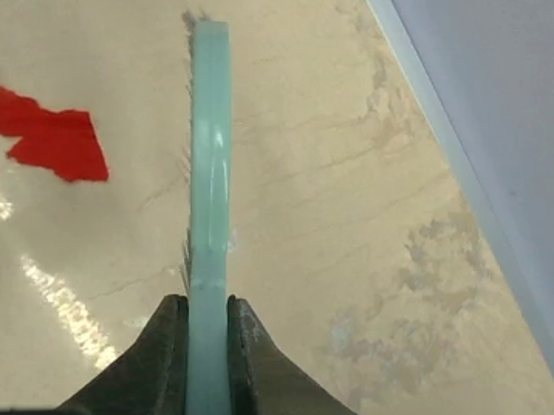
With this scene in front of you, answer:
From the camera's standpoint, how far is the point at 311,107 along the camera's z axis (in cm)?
41.6

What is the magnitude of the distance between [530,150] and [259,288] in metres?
0.224

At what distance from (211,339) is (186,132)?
268mm

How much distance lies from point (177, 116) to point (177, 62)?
1.28 inches

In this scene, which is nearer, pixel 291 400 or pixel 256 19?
pixel 291 400

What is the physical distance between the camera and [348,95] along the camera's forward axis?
432 mm

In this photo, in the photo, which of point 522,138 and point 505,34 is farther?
point 522,138

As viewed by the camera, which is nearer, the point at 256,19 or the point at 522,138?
the point at 256,19

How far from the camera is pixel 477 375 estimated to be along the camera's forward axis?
0.500 metres

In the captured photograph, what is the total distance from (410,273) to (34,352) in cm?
27.3

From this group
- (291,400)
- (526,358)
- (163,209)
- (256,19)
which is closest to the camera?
(291,400)

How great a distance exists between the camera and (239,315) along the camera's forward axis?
0.434 ft

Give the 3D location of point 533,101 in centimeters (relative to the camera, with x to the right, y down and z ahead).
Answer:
(17.2, -7.1, 43.3)

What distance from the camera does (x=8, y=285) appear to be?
32.1 cm

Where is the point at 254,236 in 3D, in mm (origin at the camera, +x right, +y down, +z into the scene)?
(-15, 19, 397)

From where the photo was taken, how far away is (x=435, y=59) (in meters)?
0.467

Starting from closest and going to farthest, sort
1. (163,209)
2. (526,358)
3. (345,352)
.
(163,209) → (345,352) → (526,358)

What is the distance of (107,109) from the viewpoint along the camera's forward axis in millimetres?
347

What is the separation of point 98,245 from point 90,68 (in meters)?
0.101

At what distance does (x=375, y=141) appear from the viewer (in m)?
0.444

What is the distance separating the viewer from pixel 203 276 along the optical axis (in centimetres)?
13.2

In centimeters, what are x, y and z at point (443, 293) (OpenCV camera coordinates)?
(12.7, 6.6, 47.9)

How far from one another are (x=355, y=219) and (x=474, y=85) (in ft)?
0.433
